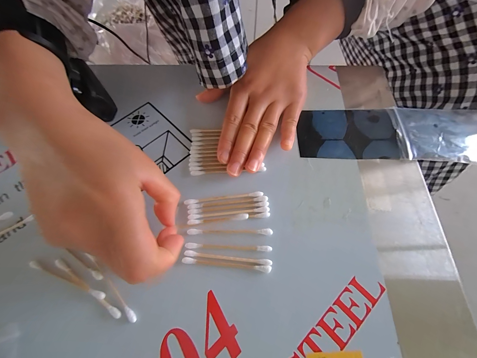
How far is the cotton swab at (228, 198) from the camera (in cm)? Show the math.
Edge pixels: (184, 204), (263, 195)
True size ~ 7.3 cm
Size in the image = sqrt((263 - 184)**2 + (204 - 195)**2) = 80 px
Focal length ~ 210 px
Distance = focal length * true size / size in the image = 210 * 7.3 / 80 = 19.2 cm
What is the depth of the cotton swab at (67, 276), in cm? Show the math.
Edge pixels: (32, 260), (106, 296)
True size ~ 6.5 cm
Size in the image = sqrt((106 - 32)**2 + (296 - 260)**2) = 82 px
Distance = focal length * true size / size in the image = 210 * 6.5 / 82 = 16.6 cm
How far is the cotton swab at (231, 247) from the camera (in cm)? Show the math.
Edge pixels: (184, 246), (272, 248)
True size ~ 7.2 cm
Size in the image = sqrt((272 - 184)**2 + (248 - 246)**2) = 88 px
Distance = focal length * true size / size in the image = 210 * 7.2 / 88 = 17.2 cm
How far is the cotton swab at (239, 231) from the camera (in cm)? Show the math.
Edge pixels: (186, 231), (273, 231)
True size ~ 7.4 cm
Size in the image = 273 - 186 = 87 px
Distance = focal length * true size / size in the image = 210 * 7.4 / 87 = 17.9 cm
